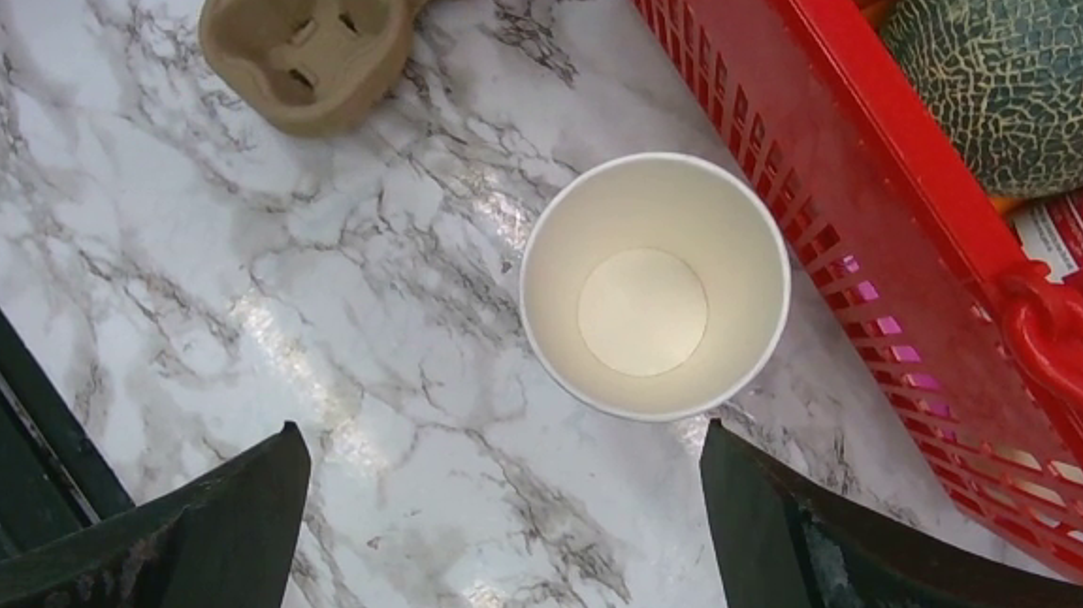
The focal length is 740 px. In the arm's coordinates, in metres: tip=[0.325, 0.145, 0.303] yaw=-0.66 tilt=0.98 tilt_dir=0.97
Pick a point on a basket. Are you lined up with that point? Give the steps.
Basket: pixel (961, 328)
Spot straight below the gripper: (569, 439)
Offset right in the picture ≈ 0.143 m
Offset up in the picture ≈ 0.038 m
Picture right, in the arm's axes = (cos(yaw), sin(yaw)) = (cos(-0.66), sin(-0.66)) = (0.790, -0.613)
Picture up, in the arm's axes = (-sin(yaw), cos(yaw)) = (0.613, 0.790)
Move = offset right * picture right + offset up * picture up = 0.143 * (0.790, -0.613) + 0.038 * (0.613, 0.790) = (0.136, -0.058) m
New position = tip + move = (0.325, 0.145) + (0.136, -0.058) = (0.461, 0.087) m
Length of the move = sqrt(0.136^2 + (-0.058)^2) = 0.148 m
Lined up (within 0.02 m)? 0.148 >= 0.02, so no
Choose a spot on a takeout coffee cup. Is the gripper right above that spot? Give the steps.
Takeout coffee cup: pixel (654, 287)
Spot straight below the gripper: (569, 439)
Offset right in the picture ≈ 0.045 m
Offset up in the picture ≈ 0.071 m
Picture right, in the arm's axes = (cos(yaw), sin(yaw)) = (cos(-0.66), sin(-0.66)) = (0.790, -0.613)
Picture up, in the arm's axes = (-sin(yaw), cos(yaw)) = (0.613, 0.790)
Move = offset right * picture right + offset up * picture up = 0.045 * (0.790, -0.613) + 0.071 * (0.613, 0.790) = (0.079, 0.029) m
New position = tip + move = (0.325, 0.145) + (0.079, 0.029) = (0.404, 0.174) m
Length of the move = sqrt(0.079^2 + 0.029^2) = 0.084 m
Lined up (within 0.02 m)? 0.084 >= 0.02, so no
